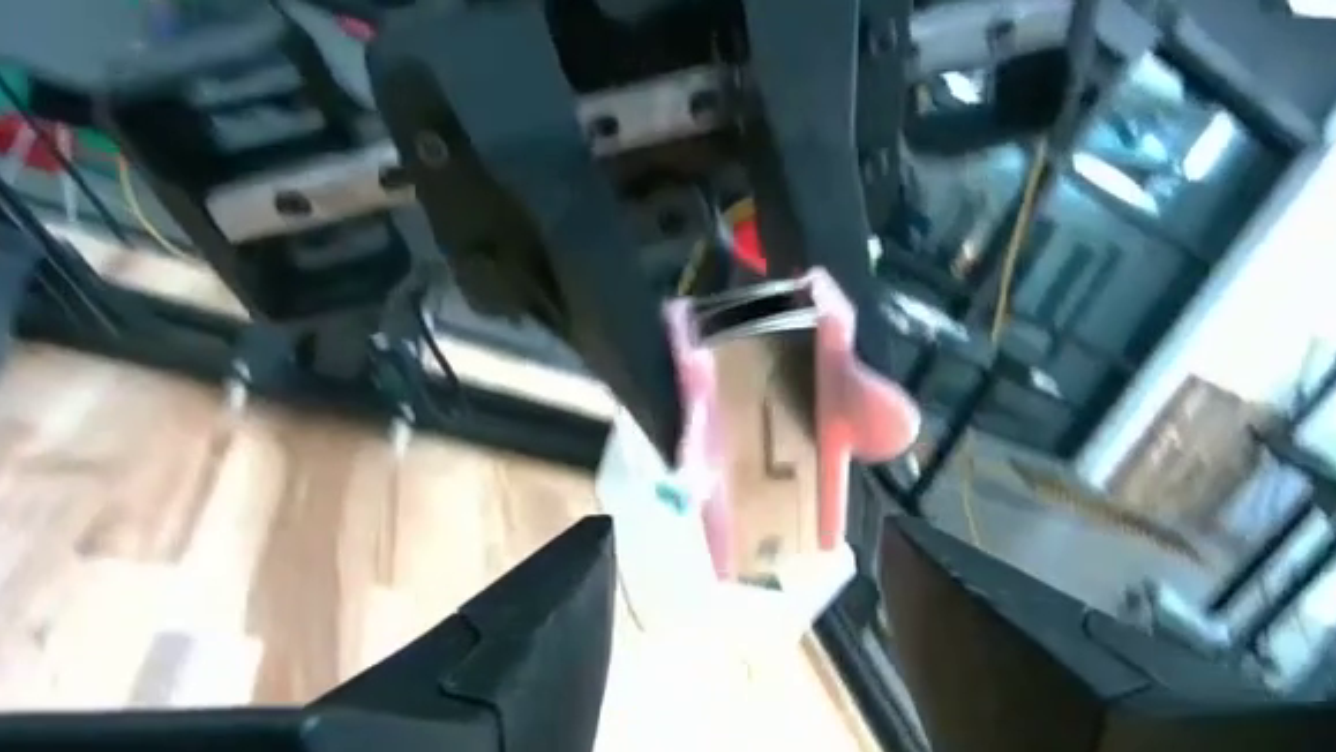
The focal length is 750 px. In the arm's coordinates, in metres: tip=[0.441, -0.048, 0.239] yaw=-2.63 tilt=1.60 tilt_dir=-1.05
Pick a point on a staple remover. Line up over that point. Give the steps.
Staple remover: pixel (769, 427)
Spot straight below the gripper: (761, 541)
Error right in the picture ~ -0.009 m
Error up in the picture ~ -0.010 m, after correcting for the viewing angle (in raw pixels, the point is above the landing spot)
Picture right, in the arm's axes = (cos(yaw), sin(yaw)) = (cos(-2.63), sin(-2.63)) = (-0.872, -0.490)
Picture up, in the arm's axes = (-sin(yaw), cos(yaw)) = (0.490, -0.872)
Move = error right * picture right + error up * picture up = -0.009 * (-0.872, -0.490) + (-0.010) * (0.490, -0.872) = (0.003, 0.013) m
Target = tip + move = (0.441, -0.048) + (0.003, 0.013) = (0.444, -0.035) m
Length of the move = sqrt(0.003**2 + 0.013**2) = 0.013 m
Lined up to begin with (within 0.02 m)? 0.013 < 0.02, so yes
